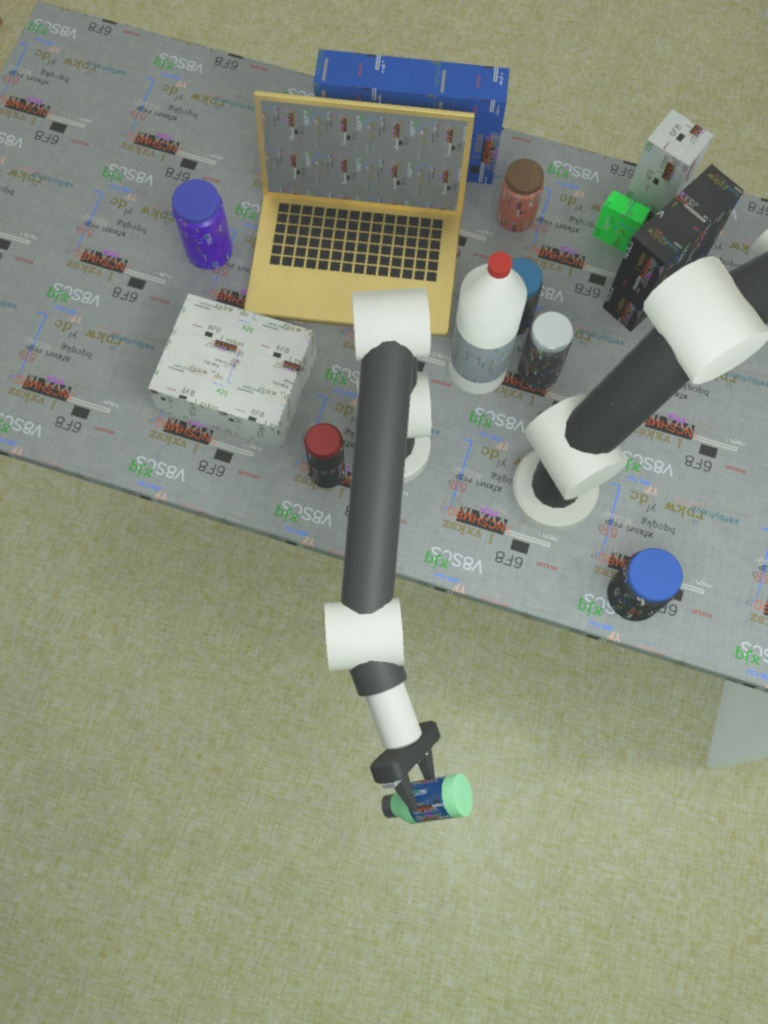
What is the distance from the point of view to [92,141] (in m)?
1.75

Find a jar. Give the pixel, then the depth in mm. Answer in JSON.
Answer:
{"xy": [520, 195], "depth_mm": 1609}

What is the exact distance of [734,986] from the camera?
2092 mm

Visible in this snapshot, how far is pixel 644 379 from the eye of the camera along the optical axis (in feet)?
4.01

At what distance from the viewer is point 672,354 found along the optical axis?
1181 millimetres

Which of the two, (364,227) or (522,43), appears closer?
(364,227)

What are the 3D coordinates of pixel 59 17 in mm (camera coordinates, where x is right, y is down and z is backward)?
(-555, -846, -1822)

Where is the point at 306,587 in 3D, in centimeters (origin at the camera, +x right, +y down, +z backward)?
(-16.9, 16.5, -232.3)

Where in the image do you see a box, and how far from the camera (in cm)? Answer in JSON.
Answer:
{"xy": [620, 220], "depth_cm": 163.0}

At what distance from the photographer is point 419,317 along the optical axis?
131.4 cm

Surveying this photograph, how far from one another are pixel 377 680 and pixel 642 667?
1.12 m

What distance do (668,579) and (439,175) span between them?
0.71m

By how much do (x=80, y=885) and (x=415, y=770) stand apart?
0.71 m

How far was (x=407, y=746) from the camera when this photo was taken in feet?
4.35

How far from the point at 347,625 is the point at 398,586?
3.365 feet

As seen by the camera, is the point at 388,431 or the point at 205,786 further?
the point at 205,786

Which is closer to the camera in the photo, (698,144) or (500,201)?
(698,144)

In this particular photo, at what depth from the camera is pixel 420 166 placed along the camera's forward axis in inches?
63.76

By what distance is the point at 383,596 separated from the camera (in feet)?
4.32
